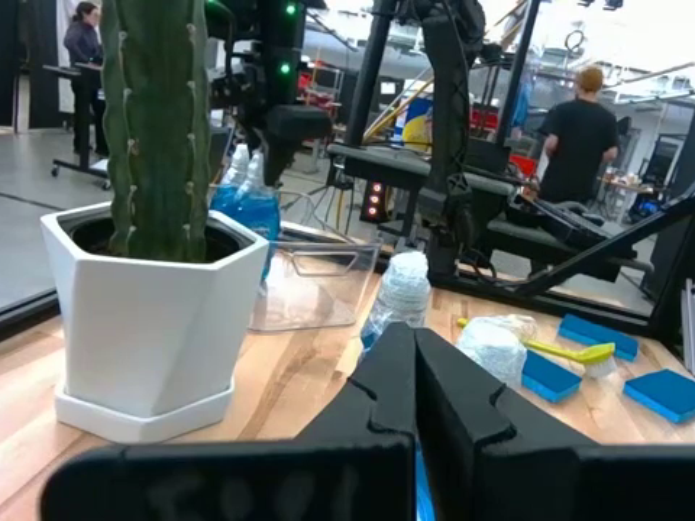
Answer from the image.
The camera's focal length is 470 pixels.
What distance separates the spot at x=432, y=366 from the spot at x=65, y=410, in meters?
0.354 m
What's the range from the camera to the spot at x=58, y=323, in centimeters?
49.4 cm
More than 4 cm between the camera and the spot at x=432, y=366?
yes
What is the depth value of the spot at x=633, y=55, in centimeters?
380.7 cm
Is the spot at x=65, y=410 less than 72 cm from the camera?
yes
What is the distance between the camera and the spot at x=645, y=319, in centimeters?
73.9 cm
